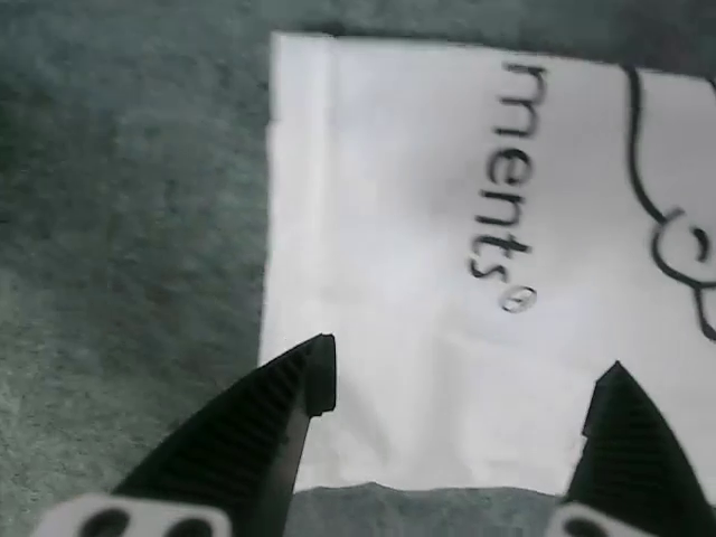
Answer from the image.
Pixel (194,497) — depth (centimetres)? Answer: Roughly 8.1 centimetres
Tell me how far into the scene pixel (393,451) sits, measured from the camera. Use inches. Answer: Roughly 7.8 inches
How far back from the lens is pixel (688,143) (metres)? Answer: Roughly 0.152 metres
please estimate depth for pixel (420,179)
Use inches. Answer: Roughly 6.3 inches
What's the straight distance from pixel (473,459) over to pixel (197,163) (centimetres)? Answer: Roughly 14.8 centimetres
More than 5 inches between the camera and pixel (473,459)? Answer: Yes
